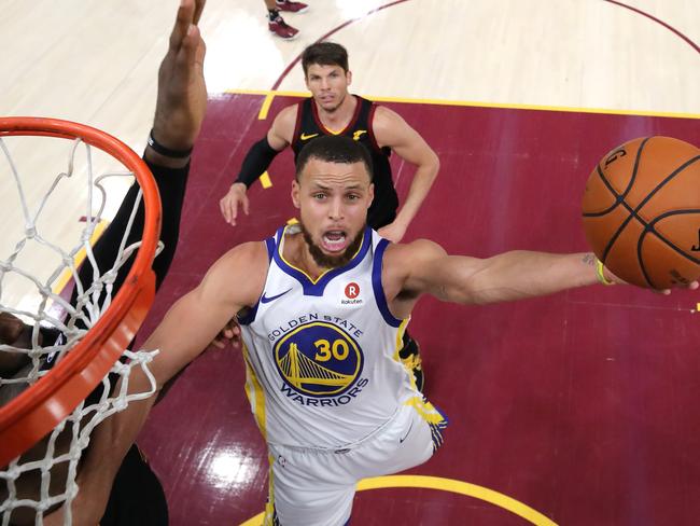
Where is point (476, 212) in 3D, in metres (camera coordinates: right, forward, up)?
(0.93, 5.48, 0.37)

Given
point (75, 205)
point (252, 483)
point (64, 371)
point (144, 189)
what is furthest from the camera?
point (75, 205)

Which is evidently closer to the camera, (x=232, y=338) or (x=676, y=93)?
(x=232, y=338)

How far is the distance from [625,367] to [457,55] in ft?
12.6

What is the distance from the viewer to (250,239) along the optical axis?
537cm

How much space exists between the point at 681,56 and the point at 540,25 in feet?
4.53

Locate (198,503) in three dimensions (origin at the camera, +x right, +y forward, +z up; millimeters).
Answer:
(-820, 4031, -1304)

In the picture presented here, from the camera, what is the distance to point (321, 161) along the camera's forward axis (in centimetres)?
292

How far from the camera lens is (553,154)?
5.88 m

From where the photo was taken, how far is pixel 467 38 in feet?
24.3

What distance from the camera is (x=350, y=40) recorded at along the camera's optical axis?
7.46m

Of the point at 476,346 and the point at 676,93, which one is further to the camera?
the point at 676,93

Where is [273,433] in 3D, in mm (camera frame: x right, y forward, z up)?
(-326, 3154, -724)

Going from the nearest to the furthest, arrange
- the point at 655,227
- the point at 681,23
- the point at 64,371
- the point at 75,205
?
the point at 64,371 < the point at 655,227 < the point at 75,205 < the point at 681,23

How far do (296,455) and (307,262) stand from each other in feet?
2.74

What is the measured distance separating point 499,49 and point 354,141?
4.67 metres

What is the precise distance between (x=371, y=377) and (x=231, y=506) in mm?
1517

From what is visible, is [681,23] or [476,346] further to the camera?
[681,23]

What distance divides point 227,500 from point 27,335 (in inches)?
75.5

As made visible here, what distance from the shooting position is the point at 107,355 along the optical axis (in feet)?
6.09

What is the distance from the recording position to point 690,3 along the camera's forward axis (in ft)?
24.8

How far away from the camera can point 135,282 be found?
196cm

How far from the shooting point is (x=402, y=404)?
319 centimetres
